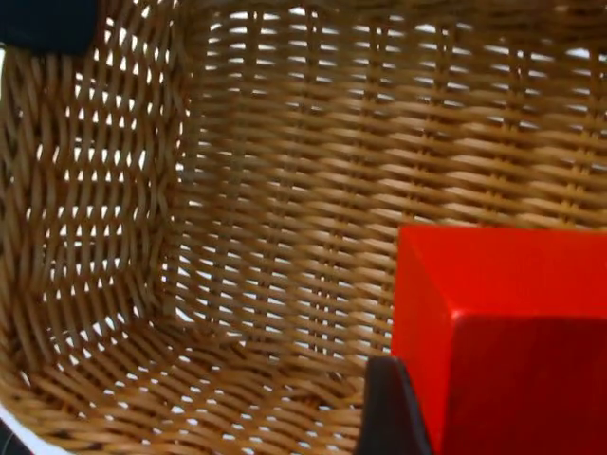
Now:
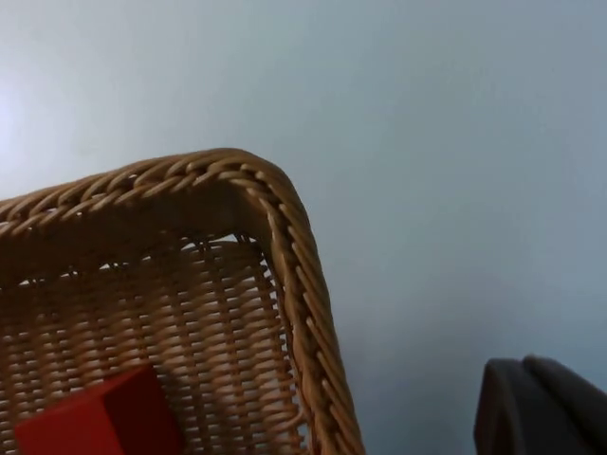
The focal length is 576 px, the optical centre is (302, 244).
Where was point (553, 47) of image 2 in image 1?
out of view
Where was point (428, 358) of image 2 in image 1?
out of view
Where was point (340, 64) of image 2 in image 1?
out of view
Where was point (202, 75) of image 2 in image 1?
out of view
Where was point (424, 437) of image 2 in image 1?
out of view
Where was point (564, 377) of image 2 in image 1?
on the gripper
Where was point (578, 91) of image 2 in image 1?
out of view
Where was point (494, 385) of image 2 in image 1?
on the gripper
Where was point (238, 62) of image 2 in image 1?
out of view
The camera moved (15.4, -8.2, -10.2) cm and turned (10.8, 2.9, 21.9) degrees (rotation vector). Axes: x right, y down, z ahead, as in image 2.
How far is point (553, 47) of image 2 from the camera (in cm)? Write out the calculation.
Match in image 1: out of view, so can't triangulate
Depth by eye: about 38.5 cm
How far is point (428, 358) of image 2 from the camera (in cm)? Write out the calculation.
Match in image 1: out of view, so can't triangulate
Depth by eye: about 38.8 cm
